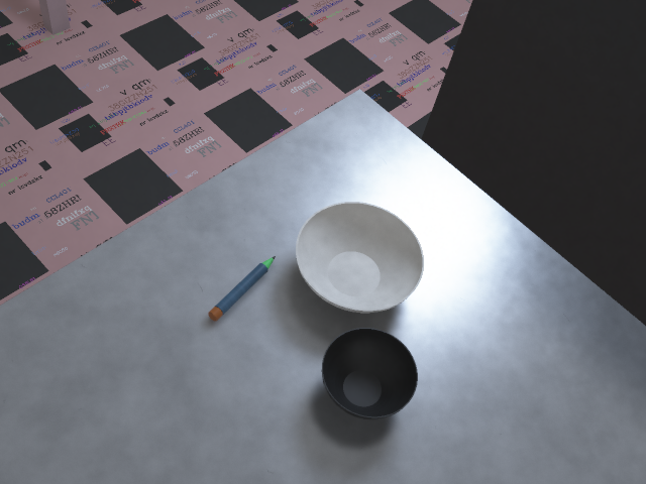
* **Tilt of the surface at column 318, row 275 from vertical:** 54°
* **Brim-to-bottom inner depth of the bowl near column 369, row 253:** 4.5 cm
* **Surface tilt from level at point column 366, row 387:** 0°
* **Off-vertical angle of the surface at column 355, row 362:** 47°
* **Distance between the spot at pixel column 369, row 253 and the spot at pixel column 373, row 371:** 16.1 cm
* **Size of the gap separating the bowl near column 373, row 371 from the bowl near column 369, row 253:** 2.1 cm
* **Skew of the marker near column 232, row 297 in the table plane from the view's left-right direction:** 53°
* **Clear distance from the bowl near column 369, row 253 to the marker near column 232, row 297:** 3.7 cm
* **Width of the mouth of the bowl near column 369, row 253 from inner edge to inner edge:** 15.0 cm
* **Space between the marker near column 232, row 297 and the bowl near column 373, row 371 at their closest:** 12.8 cm
